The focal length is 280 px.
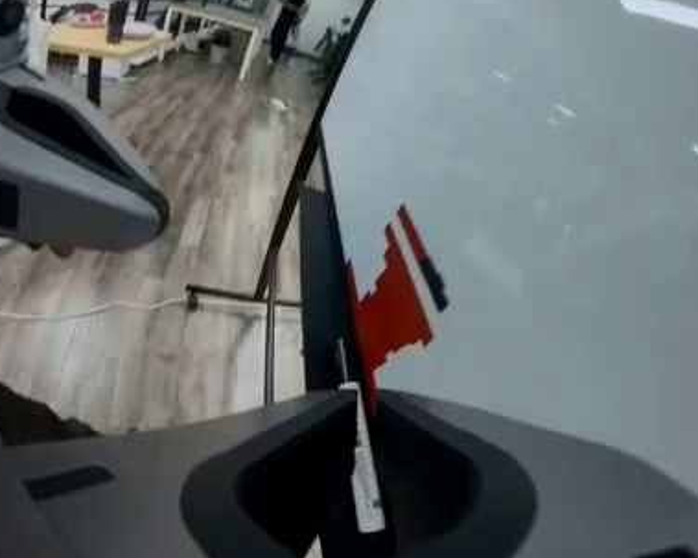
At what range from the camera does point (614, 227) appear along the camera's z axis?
73 mm

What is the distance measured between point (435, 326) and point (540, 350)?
6.5 centimetres

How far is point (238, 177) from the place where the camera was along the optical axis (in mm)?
1711

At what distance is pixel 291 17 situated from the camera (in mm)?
3341

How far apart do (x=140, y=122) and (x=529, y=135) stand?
8.353ft

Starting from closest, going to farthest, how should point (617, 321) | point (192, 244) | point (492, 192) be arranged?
1. point (617, 321)
2. point (492, 192)
3. point (192, 244)

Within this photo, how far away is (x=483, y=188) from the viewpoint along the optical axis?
13.5 centimetres

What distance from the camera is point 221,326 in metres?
1.056

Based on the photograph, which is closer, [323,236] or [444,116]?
[444,116]

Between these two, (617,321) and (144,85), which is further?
(144,85)

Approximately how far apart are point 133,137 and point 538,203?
2326 millimetres

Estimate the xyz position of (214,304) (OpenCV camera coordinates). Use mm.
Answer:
(-557, 112, 1102)

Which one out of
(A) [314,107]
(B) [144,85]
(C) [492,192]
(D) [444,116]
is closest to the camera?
(C) [492,192]

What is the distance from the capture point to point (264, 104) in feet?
8.966

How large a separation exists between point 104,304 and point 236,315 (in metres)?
0.528

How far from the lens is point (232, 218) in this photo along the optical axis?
1.463 meters

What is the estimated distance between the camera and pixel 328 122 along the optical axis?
508 mm

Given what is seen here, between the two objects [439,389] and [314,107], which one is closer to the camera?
[439,389]

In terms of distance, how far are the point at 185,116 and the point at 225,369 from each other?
2.161 metres

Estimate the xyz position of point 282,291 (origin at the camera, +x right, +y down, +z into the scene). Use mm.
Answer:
(-314, 63, 1305)

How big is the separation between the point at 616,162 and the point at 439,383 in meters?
0.132

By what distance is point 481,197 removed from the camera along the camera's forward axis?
136 millimetres

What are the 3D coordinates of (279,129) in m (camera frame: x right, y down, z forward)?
(-0.692, -1.433, 2.439)
